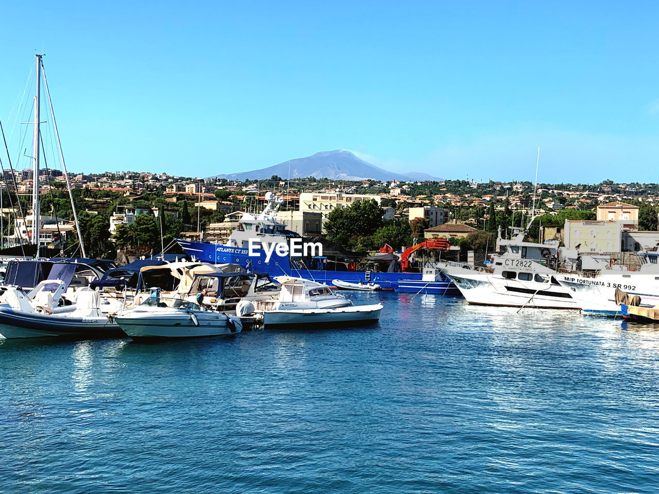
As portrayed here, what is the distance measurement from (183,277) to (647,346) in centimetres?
2251

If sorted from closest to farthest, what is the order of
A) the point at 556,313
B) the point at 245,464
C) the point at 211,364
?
the point at 245,464 → the point at 211,364 → the point at 556,313

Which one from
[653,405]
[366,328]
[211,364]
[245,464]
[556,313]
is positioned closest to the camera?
[245,464]

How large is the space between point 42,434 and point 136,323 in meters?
11.4

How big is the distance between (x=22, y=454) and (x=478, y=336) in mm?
22370

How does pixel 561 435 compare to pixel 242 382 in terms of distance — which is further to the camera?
pixel 242 382

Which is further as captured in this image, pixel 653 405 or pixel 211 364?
pixel 211 364

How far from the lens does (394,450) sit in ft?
48.0

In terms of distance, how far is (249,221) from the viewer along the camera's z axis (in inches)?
2224

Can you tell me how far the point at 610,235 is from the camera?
77.7 metres

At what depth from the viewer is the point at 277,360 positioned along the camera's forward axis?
24484 millimetres

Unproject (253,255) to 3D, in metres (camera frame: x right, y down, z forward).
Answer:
(-6.35, 0.71, 56.62)

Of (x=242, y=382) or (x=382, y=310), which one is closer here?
(x=242, y=382)

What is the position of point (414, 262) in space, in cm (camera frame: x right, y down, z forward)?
(907, 167, 7206)

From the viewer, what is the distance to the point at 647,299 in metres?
39.7

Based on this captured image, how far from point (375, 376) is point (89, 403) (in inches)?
352

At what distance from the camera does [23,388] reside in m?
19.4

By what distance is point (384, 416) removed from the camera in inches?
682

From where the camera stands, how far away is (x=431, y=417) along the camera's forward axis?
1722 centimetres

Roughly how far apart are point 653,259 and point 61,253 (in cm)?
4339

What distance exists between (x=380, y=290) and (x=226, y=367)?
37566 mm

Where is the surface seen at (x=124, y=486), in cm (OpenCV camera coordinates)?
(-377, 439, 1243)

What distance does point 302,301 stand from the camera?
33.0 meters
